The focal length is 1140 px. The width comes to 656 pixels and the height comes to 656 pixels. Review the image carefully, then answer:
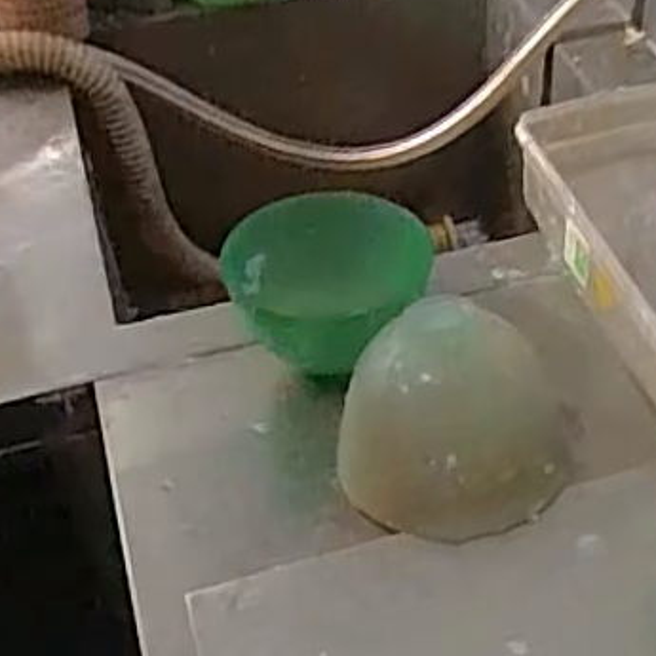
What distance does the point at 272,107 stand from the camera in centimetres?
120.1

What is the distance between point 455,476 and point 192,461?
0.169 metres

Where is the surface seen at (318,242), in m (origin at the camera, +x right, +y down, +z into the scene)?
(-0.005, -0.050, 0.692)

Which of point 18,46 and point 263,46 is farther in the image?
point 263,46

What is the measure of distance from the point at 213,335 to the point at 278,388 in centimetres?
6.2

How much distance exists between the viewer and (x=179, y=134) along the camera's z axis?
3.483 feet

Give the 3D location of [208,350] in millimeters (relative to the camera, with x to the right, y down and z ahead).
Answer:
(-73, 15, 718)

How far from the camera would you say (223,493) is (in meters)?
0.640

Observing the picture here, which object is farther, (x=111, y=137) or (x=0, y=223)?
(x=111, y=137)

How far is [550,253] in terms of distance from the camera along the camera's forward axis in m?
0.762

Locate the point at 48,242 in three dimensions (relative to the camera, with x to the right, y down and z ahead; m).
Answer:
(-0.194, -0.059, 0.837)

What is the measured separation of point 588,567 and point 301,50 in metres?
0.712

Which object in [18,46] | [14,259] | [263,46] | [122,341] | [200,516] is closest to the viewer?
[200,516]

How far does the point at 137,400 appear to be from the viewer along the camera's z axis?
69.7 cm

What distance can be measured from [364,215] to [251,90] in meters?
0.536

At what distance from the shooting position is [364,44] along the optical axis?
44.42 inches

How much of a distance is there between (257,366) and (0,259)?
9.09 inches

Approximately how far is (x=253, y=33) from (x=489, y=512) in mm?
667

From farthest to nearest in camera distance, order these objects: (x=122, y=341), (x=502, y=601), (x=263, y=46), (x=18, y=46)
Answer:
(x=263, y=46) → (x=18, y=46) → (x=122, y=341) → (x=502, y=601)

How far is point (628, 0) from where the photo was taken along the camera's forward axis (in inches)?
36.27

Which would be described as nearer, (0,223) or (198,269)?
(0,223)

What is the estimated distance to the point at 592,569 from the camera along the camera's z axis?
0.546m

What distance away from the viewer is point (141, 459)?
26.19 inches
